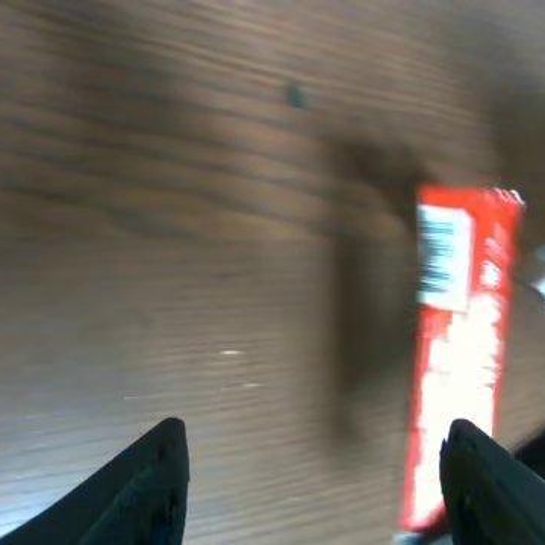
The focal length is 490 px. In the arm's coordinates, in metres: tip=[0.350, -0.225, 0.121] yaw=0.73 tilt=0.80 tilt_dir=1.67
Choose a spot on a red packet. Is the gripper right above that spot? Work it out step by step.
Red packet: pixel (467, 214)
Spot straight below the gripper: (146, 397)
Offset right in the picture ≈ 0.088 m
Offset up in the picture ≈ 0.069 m
Picture right, in the arm's axes = (cos(yaw), sin(yaw)) = (cos(0.73), sin(0.73)) = (0.745, 0.667)
Picture up, in the arm's axes = (-sin(yaw), cos(yaw)) = (-0.667, 0.745)
Move = offset right * picture right + offset up * picture up = 0.088 * (0.745, 0.667) + 0.069 * (-0.667, 0.745) = (0.020, 0.110) m
Goal = tip + move = (0.350, -0.225) + (0.020, 0.110) = (0.370, -0.115) m
Length of the move = sqrt(0.020^2 + 0.110^2) = 0.112 m
Lined up (within 0.02 m)? 0.112 >= 0.02, so no
